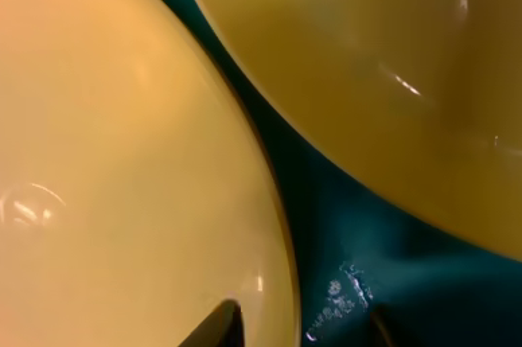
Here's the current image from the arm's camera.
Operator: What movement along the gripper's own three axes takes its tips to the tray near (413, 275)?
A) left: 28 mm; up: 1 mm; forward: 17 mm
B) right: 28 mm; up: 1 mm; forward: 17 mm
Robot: B)
